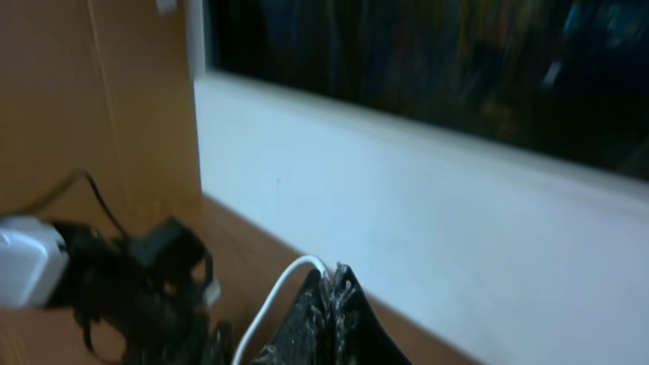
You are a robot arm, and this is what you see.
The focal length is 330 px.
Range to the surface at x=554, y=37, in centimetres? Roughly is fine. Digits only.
44

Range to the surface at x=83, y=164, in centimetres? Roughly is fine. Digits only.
80

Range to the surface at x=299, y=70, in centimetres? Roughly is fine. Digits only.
73

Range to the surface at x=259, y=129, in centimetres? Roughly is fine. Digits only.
79

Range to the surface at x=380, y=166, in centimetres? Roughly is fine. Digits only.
61

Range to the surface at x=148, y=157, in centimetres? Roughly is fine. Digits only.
91

